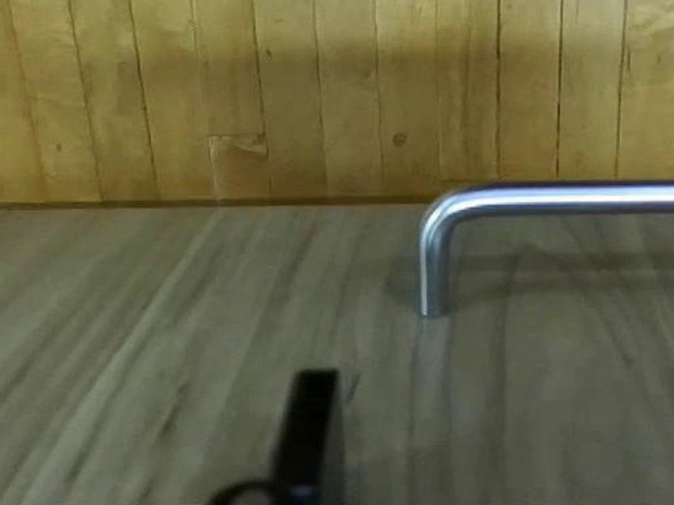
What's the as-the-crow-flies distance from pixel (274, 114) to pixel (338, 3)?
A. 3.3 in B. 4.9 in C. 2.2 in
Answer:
B. 4.9 in
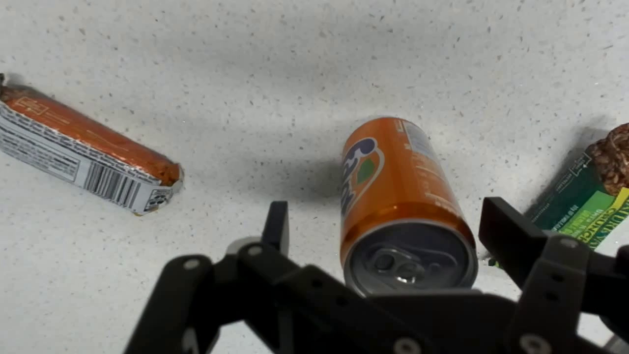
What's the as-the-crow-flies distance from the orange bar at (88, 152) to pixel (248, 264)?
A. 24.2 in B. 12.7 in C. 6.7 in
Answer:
C. 6.7 in
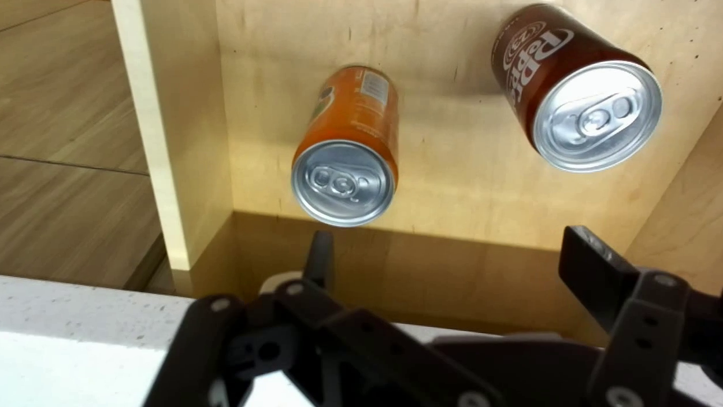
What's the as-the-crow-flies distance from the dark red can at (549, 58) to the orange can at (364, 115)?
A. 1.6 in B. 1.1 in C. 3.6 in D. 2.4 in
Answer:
C. 3.6 in
